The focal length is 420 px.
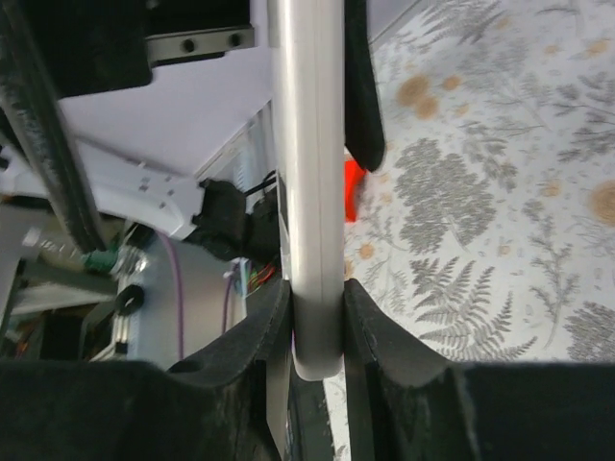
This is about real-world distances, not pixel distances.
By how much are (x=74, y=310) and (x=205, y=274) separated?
2.440 meters

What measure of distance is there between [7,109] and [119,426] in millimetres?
106

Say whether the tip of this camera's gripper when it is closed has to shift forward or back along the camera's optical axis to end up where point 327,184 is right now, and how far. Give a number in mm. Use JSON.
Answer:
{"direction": "back", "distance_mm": 32}

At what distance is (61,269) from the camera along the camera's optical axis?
2.282 m

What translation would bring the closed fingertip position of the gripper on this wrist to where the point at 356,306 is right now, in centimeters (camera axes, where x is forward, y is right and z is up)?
(-3.6, 0.9, -0.1)

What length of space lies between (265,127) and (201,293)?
315 mm

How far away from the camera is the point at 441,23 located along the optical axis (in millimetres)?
526

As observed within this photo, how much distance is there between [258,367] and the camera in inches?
3.09

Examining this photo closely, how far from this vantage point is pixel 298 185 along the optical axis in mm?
115

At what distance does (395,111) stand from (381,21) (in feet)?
0.616

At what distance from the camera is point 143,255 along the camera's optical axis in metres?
0.949

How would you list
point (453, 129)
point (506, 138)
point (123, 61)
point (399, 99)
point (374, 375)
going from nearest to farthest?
point (374, 375) < point (123, 61) < point (506, 138) < point (453, 129) < point (399, 99)

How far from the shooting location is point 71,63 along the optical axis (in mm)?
154

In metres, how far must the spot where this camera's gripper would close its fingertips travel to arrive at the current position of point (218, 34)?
0.115

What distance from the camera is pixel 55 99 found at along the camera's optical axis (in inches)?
4.42

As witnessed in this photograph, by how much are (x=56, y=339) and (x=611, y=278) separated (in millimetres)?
2969

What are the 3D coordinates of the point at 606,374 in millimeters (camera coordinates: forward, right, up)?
(32, 24, -12)

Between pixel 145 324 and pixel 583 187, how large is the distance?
2.538 feet

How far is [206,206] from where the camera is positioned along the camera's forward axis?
0.500 m

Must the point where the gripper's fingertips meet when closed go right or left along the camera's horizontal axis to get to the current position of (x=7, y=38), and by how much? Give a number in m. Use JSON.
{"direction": "left", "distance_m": 0.079}

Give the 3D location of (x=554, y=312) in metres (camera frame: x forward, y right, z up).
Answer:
(0.326, 0.200, -0.066)

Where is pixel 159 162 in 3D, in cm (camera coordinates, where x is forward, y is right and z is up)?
(85.3, -30.0, 13.7)

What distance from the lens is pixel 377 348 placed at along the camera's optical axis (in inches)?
3.32

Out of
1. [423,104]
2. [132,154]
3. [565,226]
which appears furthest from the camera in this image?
[132,154]

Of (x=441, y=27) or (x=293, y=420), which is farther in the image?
(x=441, y=27)

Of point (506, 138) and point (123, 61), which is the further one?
point (506, 138)

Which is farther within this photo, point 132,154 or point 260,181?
point 132,154
